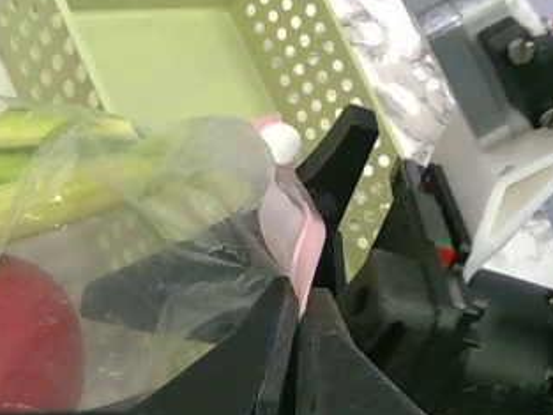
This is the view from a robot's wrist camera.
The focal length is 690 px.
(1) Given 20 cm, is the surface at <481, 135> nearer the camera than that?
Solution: Yes
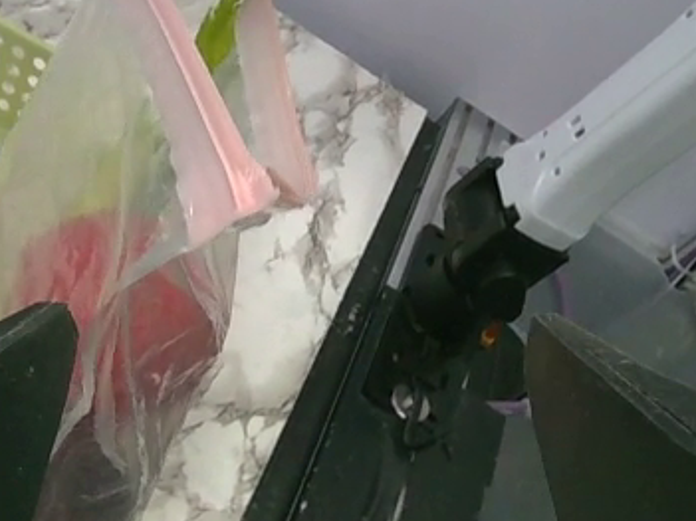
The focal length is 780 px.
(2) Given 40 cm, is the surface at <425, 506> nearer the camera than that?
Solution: No
